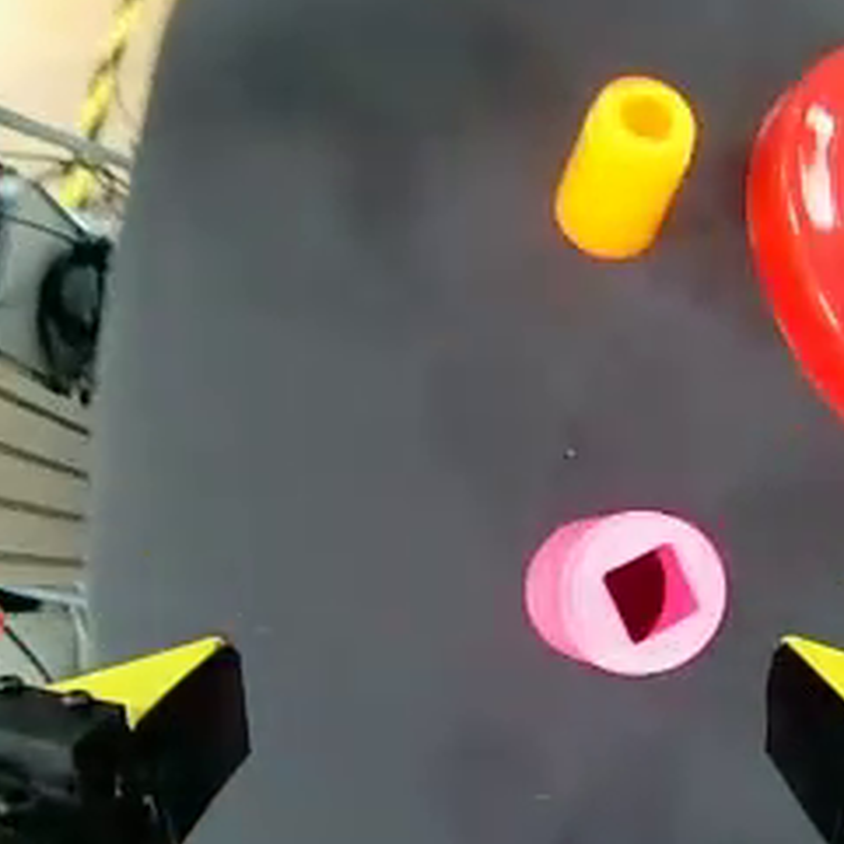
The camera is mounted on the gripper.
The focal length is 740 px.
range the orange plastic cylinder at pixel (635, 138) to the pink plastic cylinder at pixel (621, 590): 10.9 cm.
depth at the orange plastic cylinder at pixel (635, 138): 17.8 cm.
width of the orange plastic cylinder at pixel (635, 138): 2.8 cm.
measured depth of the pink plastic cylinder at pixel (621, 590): 15.5 cm.
